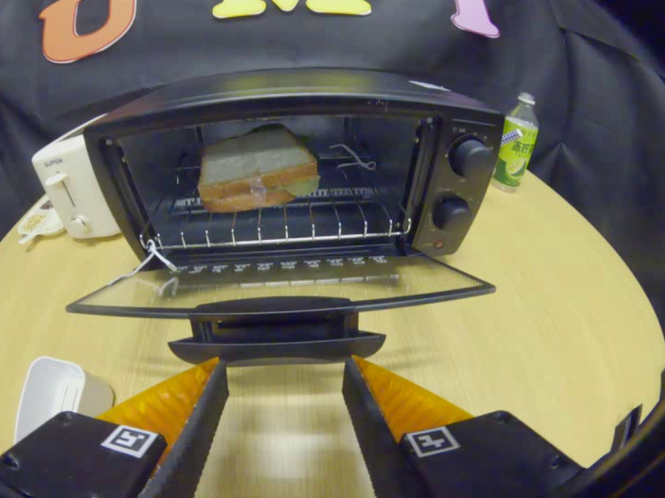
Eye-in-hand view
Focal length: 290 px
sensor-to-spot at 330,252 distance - 10.7 inches
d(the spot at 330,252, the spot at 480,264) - 6.7 inches
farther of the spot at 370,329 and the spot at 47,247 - the spot at 47,247
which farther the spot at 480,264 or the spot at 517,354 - the spot at 480,264
